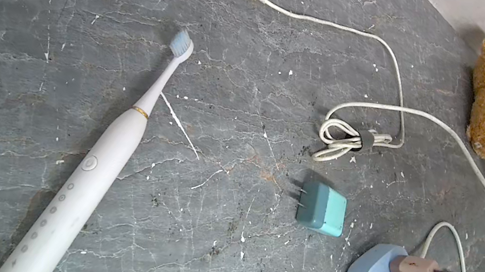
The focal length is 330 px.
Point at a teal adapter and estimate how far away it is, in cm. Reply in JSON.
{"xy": [322, 208], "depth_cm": 33.0}
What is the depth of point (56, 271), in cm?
21.4
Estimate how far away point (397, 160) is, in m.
0.476
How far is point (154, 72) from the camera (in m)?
0.277
